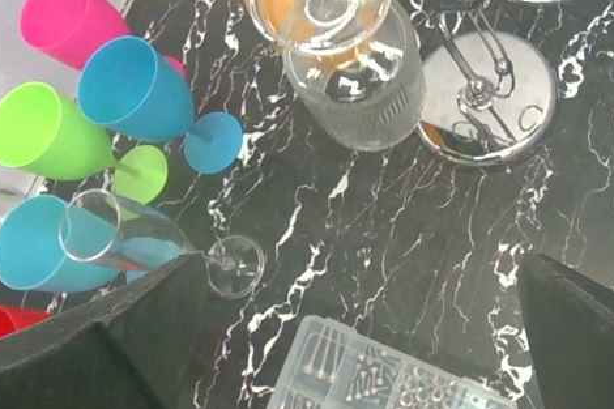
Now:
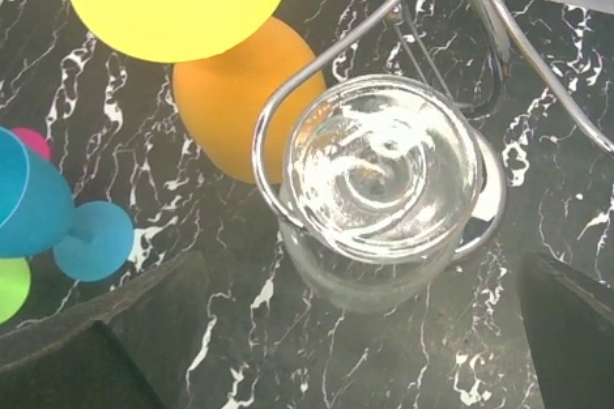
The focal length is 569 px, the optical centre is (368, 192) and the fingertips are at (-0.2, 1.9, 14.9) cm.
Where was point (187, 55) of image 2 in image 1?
out of view
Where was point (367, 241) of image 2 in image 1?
[314, 47]
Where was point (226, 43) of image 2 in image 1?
out of view
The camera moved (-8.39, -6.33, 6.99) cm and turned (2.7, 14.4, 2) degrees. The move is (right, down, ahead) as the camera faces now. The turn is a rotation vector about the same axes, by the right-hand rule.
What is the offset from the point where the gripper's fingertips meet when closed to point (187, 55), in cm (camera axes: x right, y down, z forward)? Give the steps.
Match in image 1: out of view, so can't triangulate
Depth ≈ 17.9 cm
Right of the camera = (x − centre x) × depth / focal length = (187 − 368) × 17.9 / 569 = -5.7 cm
Down from the camera = (y − centre y) × depth / focal length = (55 − 192) × 17.9 / 569 = -4.3 cm
Offset = (right, down, depth) − fingertips = (-5.7, -4.3, 17.9) − (-0.2, 1.9, 14.9) = (-5.5, -6.2, 3.0) cm
Between the fingers? no
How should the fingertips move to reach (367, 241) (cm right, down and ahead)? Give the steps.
Match in image 1: (314, 47)
Lens distortion: small
With the camera's turn undone = (314, 47) rotated by (-2.7, -14.4, -2) degrees = (159, 72)
Parallax in x = 159 − 367 = -208 px
Pixels from centre = 159 − 368 = -209 px
Depth = (focal length × move right − pixels from centre × move ahead) / parallax = (569 × (-8.39) − (-209) × 6.99) / (-208) = (-4773.91 − (-1460.91)) / (-208) = -3313 / (-208) = 15.9 cm
Right of the camera = (x − centre x) × depth / focal length = (367 − 368) × 15.9 / 569 = 0.0 cm
Down from the camera = (y − centre y) × depth / focal length = (241 − 192) × 15.9 / 569 = 1.4 cm
Offset = (right, down, depth) − fingertips = (0.0, 1.4, 15.9) − (-0.2, 1.9, 14.9) = (0.2, -0.5, 1.0) cm
Between the fingers? maybe
